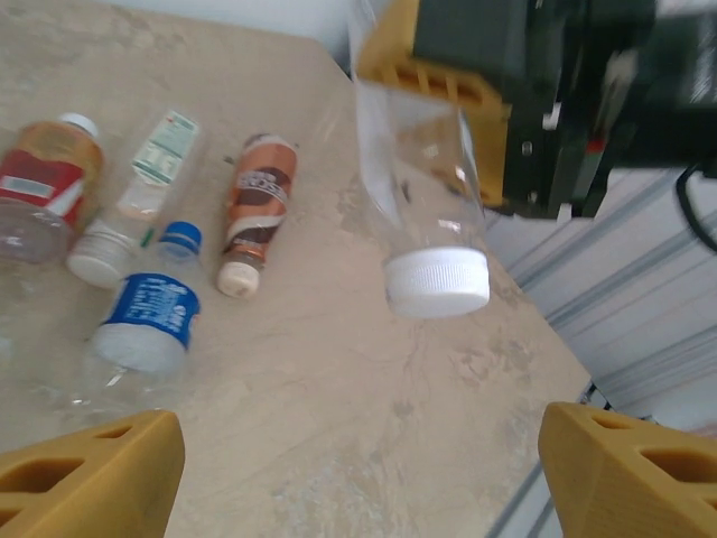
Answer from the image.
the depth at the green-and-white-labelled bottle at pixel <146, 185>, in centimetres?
Roughly 32.8 centimetres
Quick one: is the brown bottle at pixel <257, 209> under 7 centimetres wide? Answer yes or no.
Yes
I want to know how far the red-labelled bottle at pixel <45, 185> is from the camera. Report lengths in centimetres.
Roughly 27.8 centimetres
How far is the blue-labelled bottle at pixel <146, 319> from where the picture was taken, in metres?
Roughly 0.265 metres
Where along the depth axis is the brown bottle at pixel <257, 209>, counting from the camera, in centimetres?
Roughly 38.0 centimetres
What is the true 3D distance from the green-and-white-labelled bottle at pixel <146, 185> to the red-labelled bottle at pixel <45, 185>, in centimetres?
Roughly 6.6 centimetres
